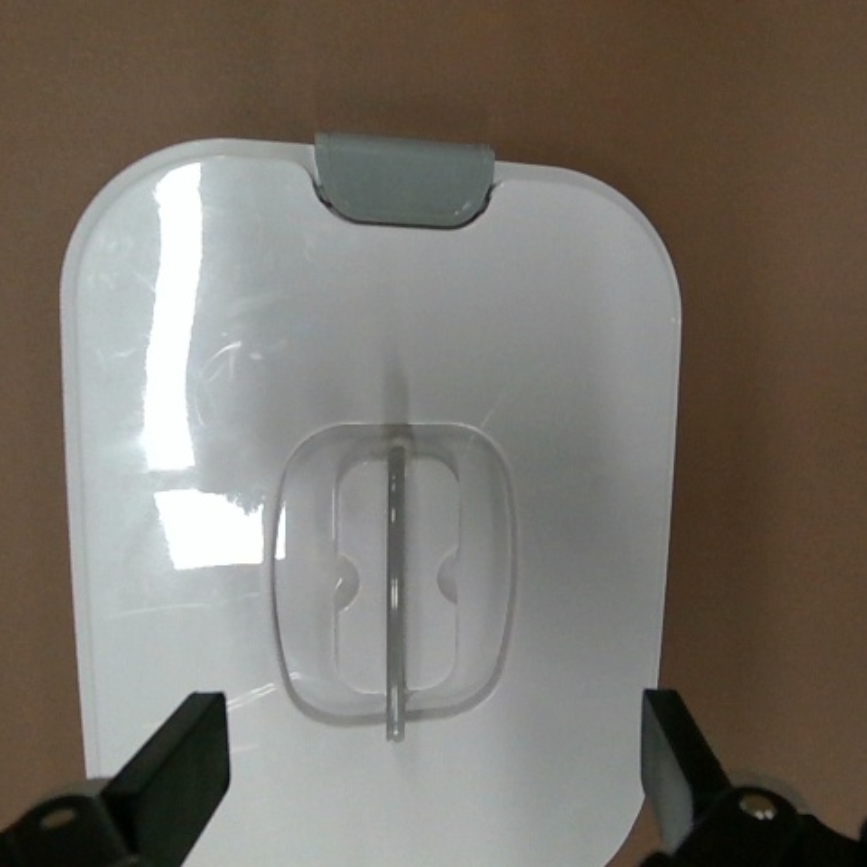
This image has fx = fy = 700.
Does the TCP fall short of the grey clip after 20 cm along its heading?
no
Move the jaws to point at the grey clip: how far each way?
2.3 cm to the left, 14.7 cm up
